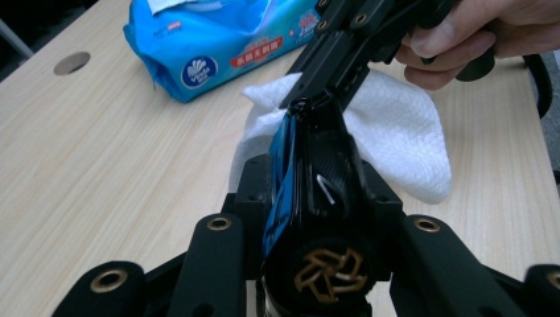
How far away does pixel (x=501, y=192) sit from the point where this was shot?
Roughly 7.6 inches

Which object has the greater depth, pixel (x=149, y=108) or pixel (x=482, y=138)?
Pixel (x=149, y=108)

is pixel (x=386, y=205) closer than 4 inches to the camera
Yes

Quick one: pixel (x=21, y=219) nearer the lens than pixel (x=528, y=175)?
No

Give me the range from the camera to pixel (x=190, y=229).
Roughly 8.4 inches

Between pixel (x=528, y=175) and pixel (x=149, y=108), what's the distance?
Roughly 13.0 inches

